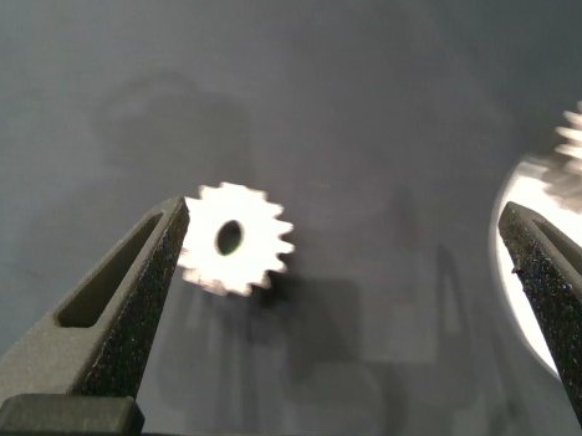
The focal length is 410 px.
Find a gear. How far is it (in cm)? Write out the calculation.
Location: (226, 268)
Edges: (231, 291), (243, 186)
Apparent span = √((243 − 231)² + (291 − 186)²) = 106 px
Actual span ≈ 4.1 cm
Depth = focal length × actual span ÷ apparent span = 410 × 4.1 ÷ 106 = 15.9 cm
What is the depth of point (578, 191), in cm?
17.0
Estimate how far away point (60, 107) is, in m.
0.181
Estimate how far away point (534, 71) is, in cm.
20.6
